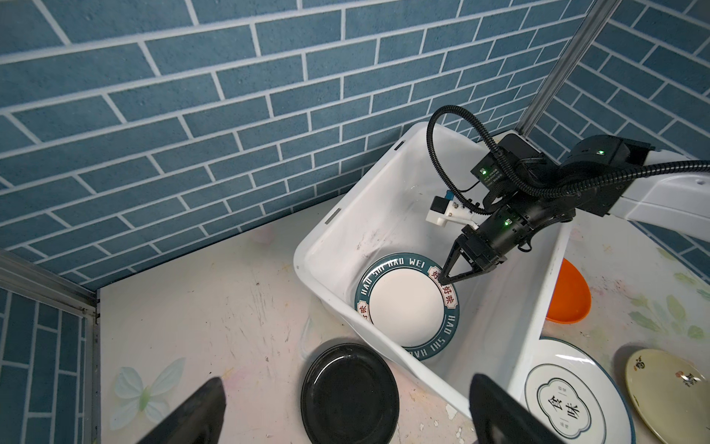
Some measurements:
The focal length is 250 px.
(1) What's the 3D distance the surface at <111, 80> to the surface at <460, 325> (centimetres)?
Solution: About 59.3 cm.
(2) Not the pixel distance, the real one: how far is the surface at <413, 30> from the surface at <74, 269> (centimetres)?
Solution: Straight line: 70.1 cm.
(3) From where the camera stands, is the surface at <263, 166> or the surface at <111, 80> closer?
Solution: The surface at <111, 80> is closer.
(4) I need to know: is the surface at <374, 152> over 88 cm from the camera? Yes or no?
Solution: No
